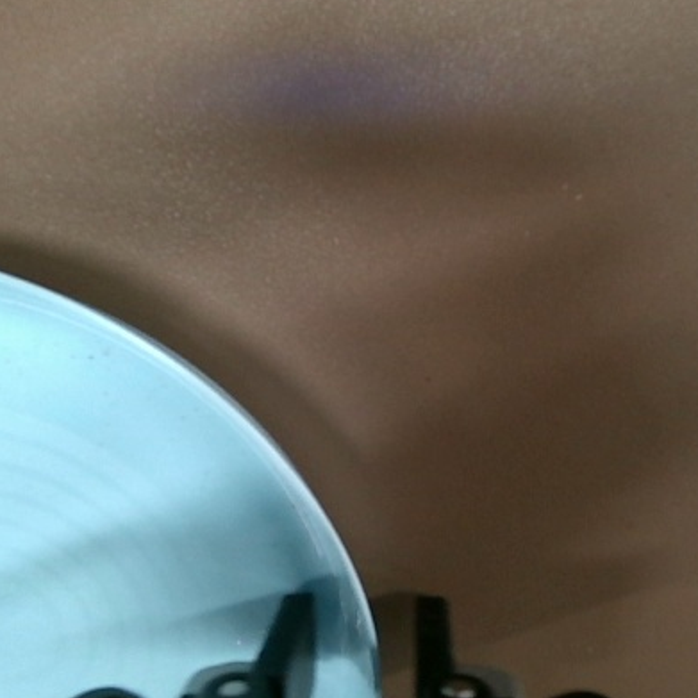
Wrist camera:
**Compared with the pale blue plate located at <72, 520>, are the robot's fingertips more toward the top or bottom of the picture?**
The robot's fingertips are nearer the bottom of the picture than the pale blue plate located at <72, 520>.

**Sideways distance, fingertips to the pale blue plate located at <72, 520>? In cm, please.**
Probably 6 centimetres left.

